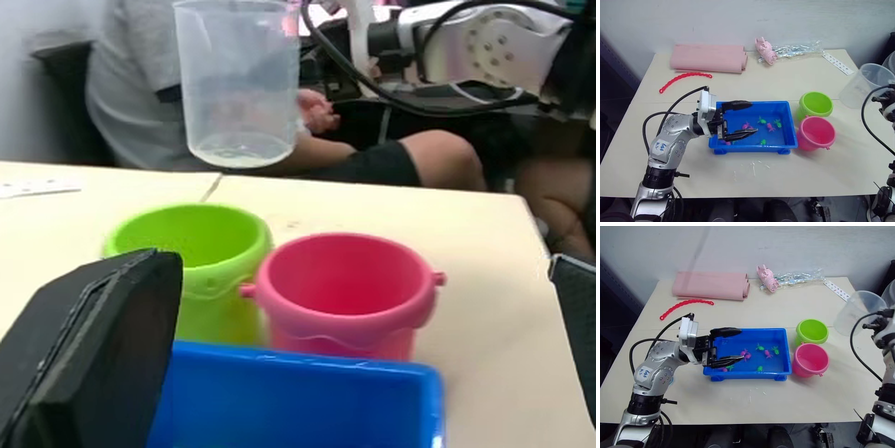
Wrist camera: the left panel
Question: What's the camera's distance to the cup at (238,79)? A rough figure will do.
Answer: From where the picture was taken, the cup at (238,79) is about 16 inches away.

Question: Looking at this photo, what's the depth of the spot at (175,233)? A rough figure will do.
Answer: In camera coordinates, the spot at (175,233) has a depth of 17 inches.

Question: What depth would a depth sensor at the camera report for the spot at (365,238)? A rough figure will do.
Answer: The spot at (365,238) appears at a camera distance of 15 inches.

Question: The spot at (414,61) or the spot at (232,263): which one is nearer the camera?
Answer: Of the two, the spot at (414,61) and the spot at (232,263), the one nearest the camera is the spot at (232,263).

